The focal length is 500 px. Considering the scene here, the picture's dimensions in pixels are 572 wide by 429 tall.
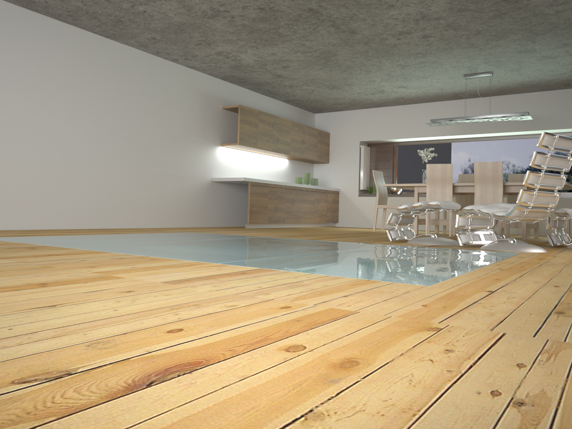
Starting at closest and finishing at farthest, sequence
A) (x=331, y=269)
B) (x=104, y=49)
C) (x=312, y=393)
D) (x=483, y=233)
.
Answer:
(x=312, y=393)
(x=331, y=269)
(x=483, y=233)
(x=104, y=49)

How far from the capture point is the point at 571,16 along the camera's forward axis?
5.28 m

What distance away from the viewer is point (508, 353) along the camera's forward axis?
102 cm

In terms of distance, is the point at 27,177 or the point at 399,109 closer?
the point at 27,177

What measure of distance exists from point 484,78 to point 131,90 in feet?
17.4

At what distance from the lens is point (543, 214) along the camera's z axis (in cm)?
431

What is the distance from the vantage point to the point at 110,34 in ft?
20.4

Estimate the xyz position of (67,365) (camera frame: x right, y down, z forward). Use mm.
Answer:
(-382, 289, 865)

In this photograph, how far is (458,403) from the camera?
74cm

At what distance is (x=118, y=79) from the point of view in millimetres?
6516

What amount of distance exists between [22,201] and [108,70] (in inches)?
79.6

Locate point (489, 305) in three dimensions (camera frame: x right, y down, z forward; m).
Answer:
(0.65, 0.34, 1.57)

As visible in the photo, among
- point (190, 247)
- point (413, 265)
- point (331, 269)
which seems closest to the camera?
point (331, 269)

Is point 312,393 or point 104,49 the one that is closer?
point 312,393

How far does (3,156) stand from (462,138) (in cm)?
767

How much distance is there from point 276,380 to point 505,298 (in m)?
1.19

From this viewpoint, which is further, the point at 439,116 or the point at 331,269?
the point at 439,116

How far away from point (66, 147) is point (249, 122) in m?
3.16

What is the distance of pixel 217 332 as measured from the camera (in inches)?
44.4

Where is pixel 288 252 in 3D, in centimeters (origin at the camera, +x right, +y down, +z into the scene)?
(2, 36, 339)

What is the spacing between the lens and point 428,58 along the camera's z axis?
682 cm

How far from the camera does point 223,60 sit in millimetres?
7155

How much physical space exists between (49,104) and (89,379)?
223 inches
